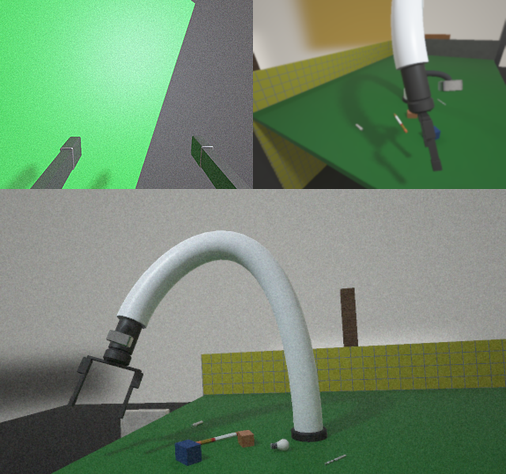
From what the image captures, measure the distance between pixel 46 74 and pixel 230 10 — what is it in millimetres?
1722

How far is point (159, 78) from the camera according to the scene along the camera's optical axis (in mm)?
294

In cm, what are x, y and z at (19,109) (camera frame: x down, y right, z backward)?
(1.9, -13.4, -22.5)

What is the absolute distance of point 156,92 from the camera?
29.0cm

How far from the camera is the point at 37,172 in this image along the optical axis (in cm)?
22.4

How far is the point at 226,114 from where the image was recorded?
131.1cm

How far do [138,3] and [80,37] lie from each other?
0.394 ft

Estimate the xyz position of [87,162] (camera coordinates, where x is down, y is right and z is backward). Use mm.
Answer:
(95, -54, -244)

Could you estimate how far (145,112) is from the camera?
28.0cm

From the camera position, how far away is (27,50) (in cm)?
23.4

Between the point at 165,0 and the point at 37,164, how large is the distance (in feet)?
1.097

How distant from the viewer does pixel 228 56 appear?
4.517 feet

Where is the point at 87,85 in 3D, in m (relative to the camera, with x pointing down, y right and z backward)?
(-0.013, -0.056, -0.254)

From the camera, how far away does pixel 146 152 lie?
273 mm

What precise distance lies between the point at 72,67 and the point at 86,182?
6.34 inches

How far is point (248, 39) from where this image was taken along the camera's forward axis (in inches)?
58.19
